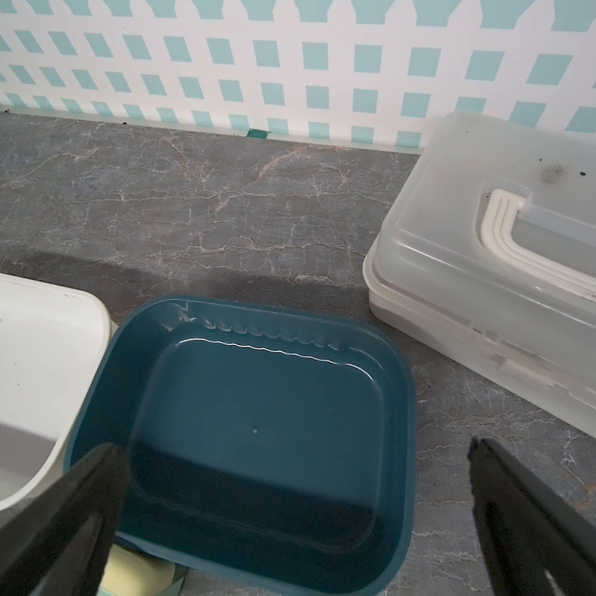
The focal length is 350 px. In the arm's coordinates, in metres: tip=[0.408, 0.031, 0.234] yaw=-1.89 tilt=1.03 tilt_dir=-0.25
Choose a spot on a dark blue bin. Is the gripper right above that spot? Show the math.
Dark blue bin: pixel (253, 404)
Where the gripper would land: (321, 497)
Error right in the picture ≈ -0.060 m
Error up in the picture ≈ 0.067 m
Picture right, in the arm's axes = (cos(yaw), sin(yaw)) = (cos(-1.89), sin(-1.89)) = (-0.314, -0.949)
Picture up, in the arm's axes = (-sin(yaw), cos(yaw)) = (0.949, -0.314)
Move = error right × picture right + error up × picture up = -0.060 × (-0.314, -0.949) + 0.067 × (0.949, -0.314) = (0.082, 0.036) m
New position = tip + move = (0.408, 0.031) + (0.082, 0.036) = (0.490, 0.067) m
Distance to move = √(0.082² + 0.036²) = 0.090 m
Lined up (within 0.02 m)? 0.090 ≥ 0.02, so no
